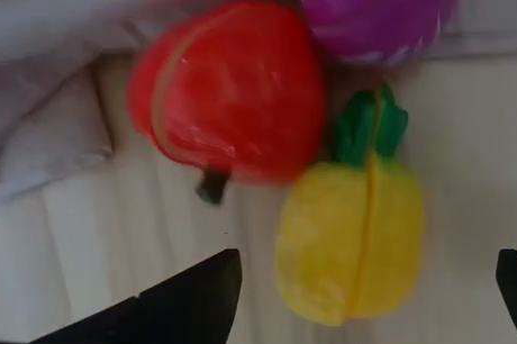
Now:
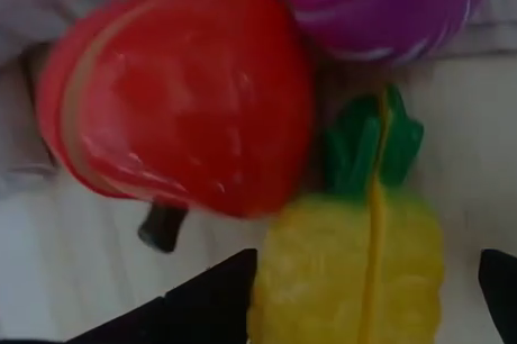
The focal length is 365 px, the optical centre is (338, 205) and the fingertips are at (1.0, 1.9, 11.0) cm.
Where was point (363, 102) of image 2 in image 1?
[362, 95]
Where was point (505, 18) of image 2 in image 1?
[472, 30]
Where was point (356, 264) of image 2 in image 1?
[356, 214]
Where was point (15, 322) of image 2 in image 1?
[76, 276]
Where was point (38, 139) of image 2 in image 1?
[105, 128]
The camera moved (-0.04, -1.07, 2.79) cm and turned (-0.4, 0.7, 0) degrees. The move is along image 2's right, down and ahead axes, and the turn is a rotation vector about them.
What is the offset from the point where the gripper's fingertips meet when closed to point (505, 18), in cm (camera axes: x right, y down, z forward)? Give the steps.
Same point in image 1: (472, 30)
Lens distortion: small
Without the rotation = (472, 30) rotated by (0.4, -0.7, 0) degrees = (467, 28)
Shift in x = 467 − 505 = -38 px
Pixels from centre = 467 − 338 = 129 px
Depth = (focal length × move right − pixels from centre × move ahead) / shift = (365 × (-0.04) − 129 × 2.79) / (-38) = (-14.6 − 359.91) / (-38) = -374.51 / (-38) = 9.9 cm
Right of the camera = (x − centre x) × depth / focal length = (505 − 338) × 9.9 / 365 = 4.5 cm
Down from the camera = (y − centre y) × depth / focal length = (18 − 205) × 9.9 / 365 = -5.1 cm
From the fingertips = (right, down, depth) − fingertips = (4.5, -5.1, 9.9) − (1.0, 1.9, 11.0) = (3.5, -7.0, -1.1) cm
Is that point where the fingertips would close? no
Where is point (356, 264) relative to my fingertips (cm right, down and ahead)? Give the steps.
Same point in image 1: (356, 214)
Lens distortion: small
Without the rotation = (356, 214) rotated by (0.4, -0.7, 0) degrees = (352, 211)
Shift in y = 211 − 264 = -53 px
Pixels from centre = 211 − 205 = 6 px
Depth = (focal length × move down − pixels from centre × move ahead) / shift = (365 × (-1.07) − 6 × 2.79) / (-53) = (-390.55 − 16.74) / (-53) = -407.29 / (-53) = 7.7 cm
Right of the camera = (x − centre x) × depth / focal length = (356 − 338) × 7.7 / 365 = 0.4 cm
Down from the camera = (y − centre y) × depth / focal length = (264 − 205) × 7.7 / 365 = 1.2 cm
From the fingertips = (right, down, depth) − fingertips = (0.4, 1.2, 7.7) − (1.0, 1.9, 11.0) = (-0.6, -0.7, -3.3) cm
Is that point where the fingertips would close? maybe
